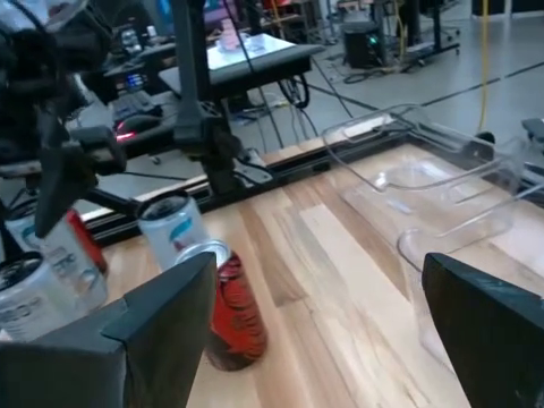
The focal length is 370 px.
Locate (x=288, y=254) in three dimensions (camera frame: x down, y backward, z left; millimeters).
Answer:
(69, -506, -23)

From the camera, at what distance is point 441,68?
13.678 feet

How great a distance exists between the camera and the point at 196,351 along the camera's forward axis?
91 millimetres

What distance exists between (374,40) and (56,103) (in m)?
4.88

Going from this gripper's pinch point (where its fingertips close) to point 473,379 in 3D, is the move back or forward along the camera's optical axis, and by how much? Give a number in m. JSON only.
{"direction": "back", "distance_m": 0.028}

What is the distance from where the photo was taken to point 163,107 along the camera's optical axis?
1191 mm

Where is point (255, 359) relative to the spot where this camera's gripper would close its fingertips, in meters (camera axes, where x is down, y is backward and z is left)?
(0.132, -0.249, 0.031)

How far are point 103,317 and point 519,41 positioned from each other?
563.6 centimetres

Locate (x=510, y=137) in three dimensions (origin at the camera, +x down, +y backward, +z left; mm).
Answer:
(-439, -2360, -1578)

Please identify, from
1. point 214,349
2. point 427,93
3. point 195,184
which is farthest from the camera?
point 427,93

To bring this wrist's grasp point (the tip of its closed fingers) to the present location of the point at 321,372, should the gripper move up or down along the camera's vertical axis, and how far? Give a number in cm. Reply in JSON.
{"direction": "down", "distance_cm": 13.7}

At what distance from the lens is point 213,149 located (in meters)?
0.62

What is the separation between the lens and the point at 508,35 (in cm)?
459.7

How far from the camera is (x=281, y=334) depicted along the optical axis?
0.39 m

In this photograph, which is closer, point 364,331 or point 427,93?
point 364,331

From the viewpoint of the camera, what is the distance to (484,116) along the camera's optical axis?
2692 mm

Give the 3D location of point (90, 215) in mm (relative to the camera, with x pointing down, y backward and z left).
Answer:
(24, -742, 360)

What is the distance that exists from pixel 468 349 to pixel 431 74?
15.186 ft

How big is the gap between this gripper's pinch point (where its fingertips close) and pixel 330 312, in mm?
309

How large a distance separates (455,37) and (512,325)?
595.8 centimetres

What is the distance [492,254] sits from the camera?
407mm

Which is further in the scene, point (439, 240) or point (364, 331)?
point (439, 240)

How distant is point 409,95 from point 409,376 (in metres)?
3.73

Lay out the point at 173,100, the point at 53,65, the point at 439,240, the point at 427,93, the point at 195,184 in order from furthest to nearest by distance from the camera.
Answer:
the point at 427,93 > the point at 173,100 > the point at 195,184 > the point at 439,240 > the point at 53,65

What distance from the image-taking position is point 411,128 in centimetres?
71.8

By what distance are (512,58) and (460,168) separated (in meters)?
4.24

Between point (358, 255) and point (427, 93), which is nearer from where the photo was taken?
point (358, 255)
